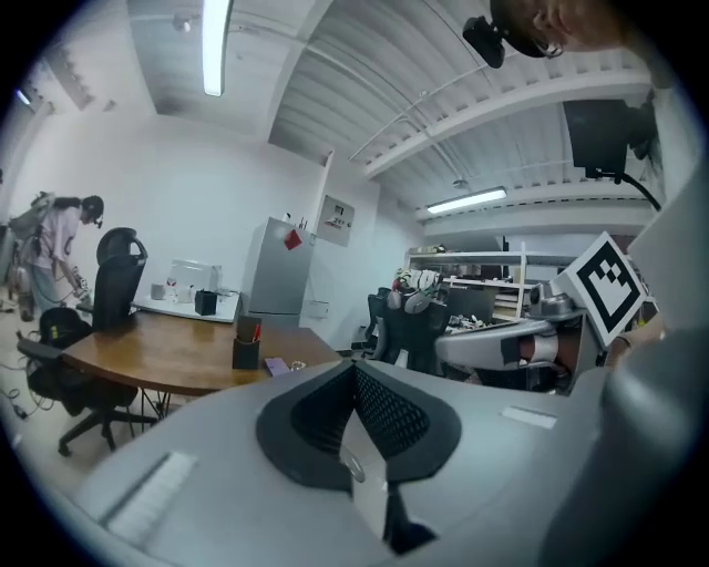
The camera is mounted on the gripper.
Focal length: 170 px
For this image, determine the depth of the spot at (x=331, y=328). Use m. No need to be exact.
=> about 2.3 metres
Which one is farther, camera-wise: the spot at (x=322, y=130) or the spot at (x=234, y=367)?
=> the spot at (x=322, y=130)
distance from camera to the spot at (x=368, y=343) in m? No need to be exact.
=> about 2.6 metres
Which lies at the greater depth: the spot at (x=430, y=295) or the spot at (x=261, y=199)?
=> the spot at (x=261, y=199)
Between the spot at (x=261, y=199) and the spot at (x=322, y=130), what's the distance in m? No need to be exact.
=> about 1.2 metres
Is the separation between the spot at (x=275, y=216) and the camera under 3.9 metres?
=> yes
